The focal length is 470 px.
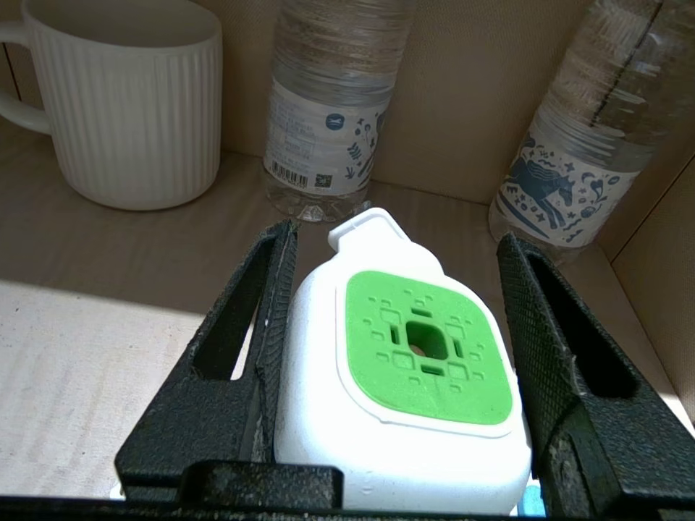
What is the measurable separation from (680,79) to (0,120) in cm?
41.1

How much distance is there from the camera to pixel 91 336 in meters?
0.209

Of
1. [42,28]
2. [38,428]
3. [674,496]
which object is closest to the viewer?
[674,496]

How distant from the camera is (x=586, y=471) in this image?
0.239 ft

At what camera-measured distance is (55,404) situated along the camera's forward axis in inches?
7.21

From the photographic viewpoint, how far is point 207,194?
11.99 inches

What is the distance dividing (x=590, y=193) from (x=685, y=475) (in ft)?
0.776

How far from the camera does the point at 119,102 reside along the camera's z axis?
0.763 feet

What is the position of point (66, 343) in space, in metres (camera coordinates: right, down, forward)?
(-0.122, 0.036, 0.204)

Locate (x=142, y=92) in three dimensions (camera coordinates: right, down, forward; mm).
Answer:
(-101, -83, 231)

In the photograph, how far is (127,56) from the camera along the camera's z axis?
218 mm

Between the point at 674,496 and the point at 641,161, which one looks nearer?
the point at 674,496

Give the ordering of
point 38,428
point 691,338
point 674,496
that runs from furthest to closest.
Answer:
1. point 691,338
2. point 38,428
3. point 674,496

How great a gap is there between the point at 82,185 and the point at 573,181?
0.282 m

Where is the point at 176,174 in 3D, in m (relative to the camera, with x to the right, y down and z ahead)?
(-0.099, -0.050, 0.271)

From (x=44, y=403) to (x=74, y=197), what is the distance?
0.453 feet

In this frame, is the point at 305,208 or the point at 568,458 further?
the point at 305,208

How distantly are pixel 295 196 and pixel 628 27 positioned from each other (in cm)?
20.0

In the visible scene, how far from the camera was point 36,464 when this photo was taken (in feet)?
0.544

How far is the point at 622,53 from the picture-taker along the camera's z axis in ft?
0.766

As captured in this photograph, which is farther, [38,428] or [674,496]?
[38,428]

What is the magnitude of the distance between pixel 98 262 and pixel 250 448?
0.680 ft

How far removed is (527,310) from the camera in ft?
0.337
